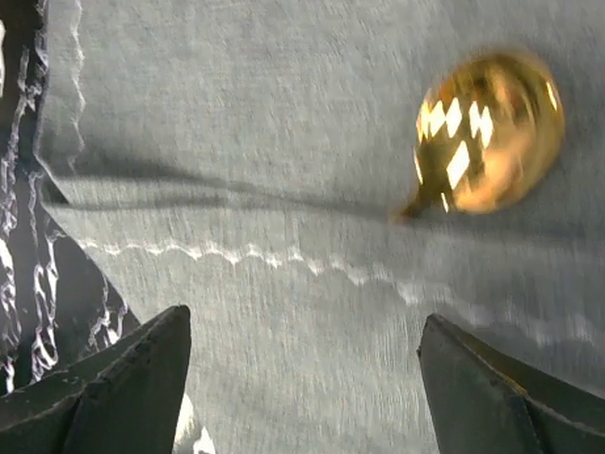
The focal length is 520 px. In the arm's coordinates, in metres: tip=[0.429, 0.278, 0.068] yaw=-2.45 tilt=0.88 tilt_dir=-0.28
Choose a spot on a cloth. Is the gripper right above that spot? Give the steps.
Cloth: pixel (240, 80)
Going straight down, the gripper lands at: (379, 287)
Gap right in the image ≈ -0.062 m
Gap up in the image ≈ 0.079 m
Image right, in the arm's axes = (cos(yaw), sin(yaw)) = (cos(-2.45), sin(-2.45)) = (-0.770, -0.638)
Image up, in the arm's axes = (-sin(yaw), cos(yaw)) = (0.638, -0.770)
Move = gap right · image right + gap up · image up = -0.062 · (-0.770, -0.638) + 0.079 · (0.638, -0.770) = (0.098, -0.021) m
Goal = tip + move = (0.429, 0.278) + (0.098, -0.021) = (0.527, 0.257) m
Length of the move = √(0.098² + (-0.021)²) = 0.100 m
Lined up (within 0.02 m)? 0.100 ≥ 0.02, so no
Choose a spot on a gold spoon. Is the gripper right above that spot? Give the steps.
Gold spoon: pixel (491, 126)
Going straight down, the gripper lands at: (379, 287)
Gap right in the image ≈ 0.045 m
Gap up in the image ≈ 0.054 m
Image right, in the arm's axes = (cos(yaw), sin(yaw)) = (cos(-2.45), sin(-2.45)) = (-0.770, -0.638)
Image up, in the arm's axes = (-sin(yaw), cos(yaw)) = (0.638, -0.770)
Move = gap right · image right + gap up · image up = 0.045 · (-0.770, -0.638) + 0.054 · (0.638, -0.770) = (0.000, -0.070) m
Goal = tip + move = (0.429, 0.278) + (0.000, -0.070) = (0.429, 0.208) m
Length of the move = √(0.000² + (-0.070)²) = 0.070 m
Lined up (within 0.02 m)? 0.070 ≥ 0.02, so no
